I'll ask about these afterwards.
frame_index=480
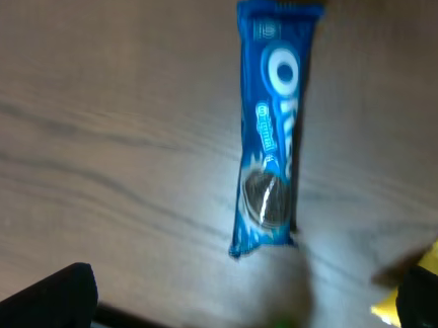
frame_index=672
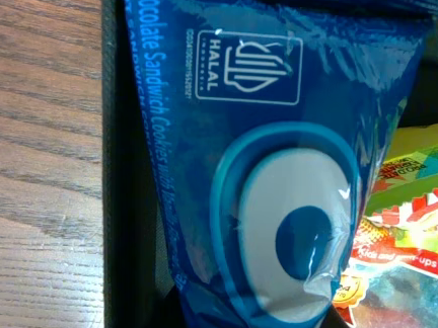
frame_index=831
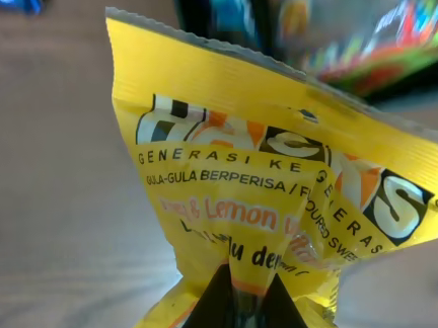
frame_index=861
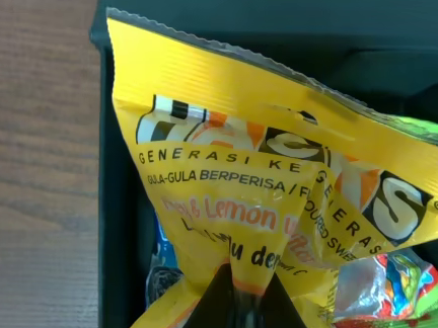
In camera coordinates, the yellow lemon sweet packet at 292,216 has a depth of 8.4 centimetres.
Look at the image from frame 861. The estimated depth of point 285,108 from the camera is 9.7 centimetres.
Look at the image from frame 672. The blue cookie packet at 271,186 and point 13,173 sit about 12.4 centimetres from each other.
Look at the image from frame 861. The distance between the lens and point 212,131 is 9.9 centimetres.
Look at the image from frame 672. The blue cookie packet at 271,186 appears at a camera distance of 5.2 centimetres.
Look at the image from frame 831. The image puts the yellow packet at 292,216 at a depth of 8.4 centimetres.
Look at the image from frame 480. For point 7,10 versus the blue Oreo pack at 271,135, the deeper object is point 7,10.
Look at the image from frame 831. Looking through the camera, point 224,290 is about 7.5 centimetres away.
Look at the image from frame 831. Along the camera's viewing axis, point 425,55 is 20.7 centimetres out.
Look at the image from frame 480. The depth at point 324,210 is 26.6 centimetres.
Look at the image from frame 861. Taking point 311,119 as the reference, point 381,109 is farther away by 13.7 centimetres.
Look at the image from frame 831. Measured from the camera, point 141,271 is 25.7 centimetres away.
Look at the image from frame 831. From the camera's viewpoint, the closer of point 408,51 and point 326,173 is point 326,173.
